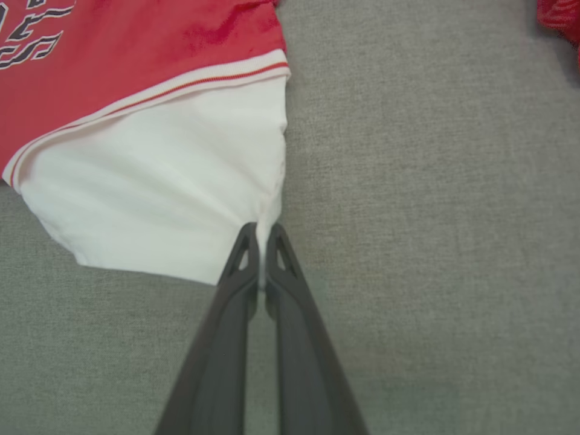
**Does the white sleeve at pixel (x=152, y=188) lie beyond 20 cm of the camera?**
no

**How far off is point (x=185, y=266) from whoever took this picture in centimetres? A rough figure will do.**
14 cm

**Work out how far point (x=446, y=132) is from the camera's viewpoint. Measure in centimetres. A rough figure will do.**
16 cm

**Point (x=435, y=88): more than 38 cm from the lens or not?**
no

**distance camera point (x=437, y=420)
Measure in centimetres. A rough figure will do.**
14 cm

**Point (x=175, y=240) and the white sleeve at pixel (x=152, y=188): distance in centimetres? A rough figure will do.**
3 cm

